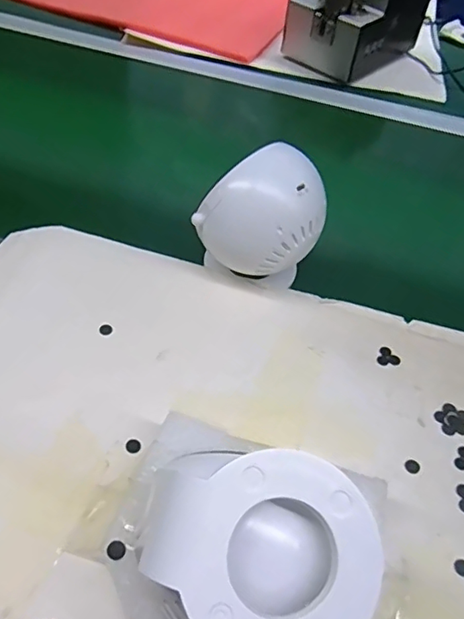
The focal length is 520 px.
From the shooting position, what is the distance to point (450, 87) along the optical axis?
2.571ft

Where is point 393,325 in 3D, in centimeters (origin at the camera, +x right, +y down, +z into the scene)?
(13.8, 1.4, 45.0)

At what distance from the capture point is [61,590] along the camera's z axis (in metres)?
0.29

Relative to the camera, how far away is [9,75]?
930 millimetres

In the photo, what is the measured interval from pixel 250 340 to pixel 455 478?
181mm

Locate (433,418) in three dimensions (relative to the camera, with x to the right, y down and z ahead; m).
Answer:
(0.155, 0.084, 0.400)

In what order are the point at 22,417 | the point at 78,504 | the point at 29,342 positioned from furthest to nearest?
the point at 29,342 > the point at 22,417 > the point at 78,504

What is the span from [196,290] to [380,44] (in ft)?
1.75

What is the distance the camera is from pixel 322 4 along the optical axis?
0.74 meters

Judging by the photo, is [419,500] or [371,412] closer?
[419,500]

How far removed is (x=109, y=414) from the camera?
372 millimetres

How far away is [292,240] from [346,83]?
454mm

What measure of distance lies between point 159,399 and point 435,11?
3.195 feet

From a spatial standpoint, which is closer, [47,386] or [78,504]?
[78,504]

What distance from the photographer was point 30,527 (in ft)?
1.03

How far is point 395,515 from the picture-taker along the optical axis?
0.34 metres

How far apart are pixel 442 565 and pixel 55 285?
360 mm

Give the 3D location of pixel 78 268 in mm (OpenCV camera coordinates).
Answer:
(-137, -36, 457)

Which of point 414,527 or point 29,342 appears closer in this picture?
point 414,527

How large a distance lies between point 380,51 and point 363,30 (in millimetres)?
72

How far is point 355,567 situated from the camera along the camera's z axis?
21.3 centimetres

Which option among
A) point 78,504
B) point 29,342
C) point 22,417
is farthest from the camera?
point 29,342

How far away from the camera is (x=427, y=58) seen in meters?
0.84
